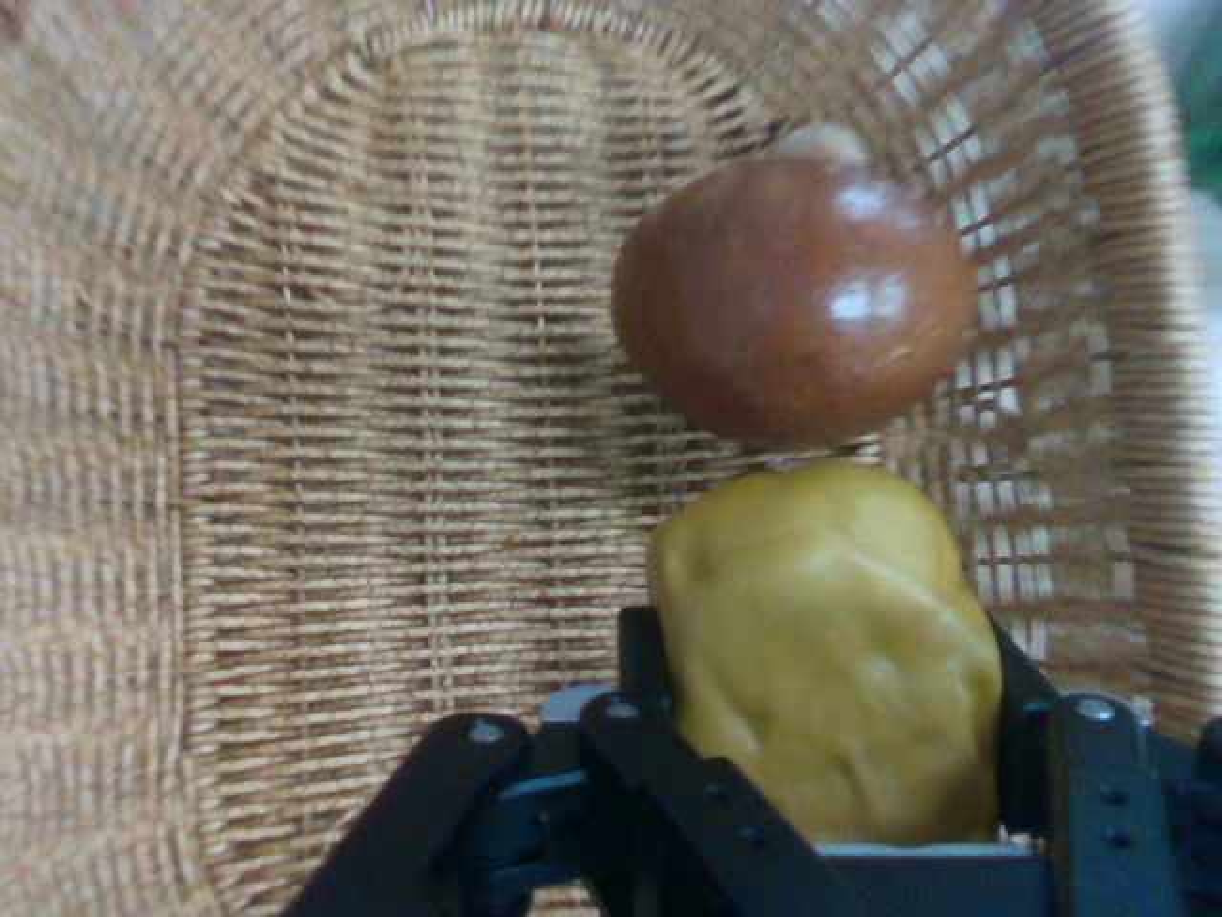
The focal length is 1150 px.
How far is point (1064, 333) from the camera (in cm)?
25.6
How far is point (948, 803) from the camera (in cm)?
15.0
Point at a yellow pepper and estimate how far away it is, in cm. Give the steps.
Position in the image: (833, 648)
Edge pixels: (676, 691), (992, 635)
Apparent size = sqrt((992 - 676)**2 + (691 - 635)**2) = 321 px
Physical size ~ 4.3 cm
Distance = focal length * physical size / apparent size = 1150 * 4.3 / 321 = 15.4 cm
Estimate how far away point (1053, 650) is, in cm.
26.1
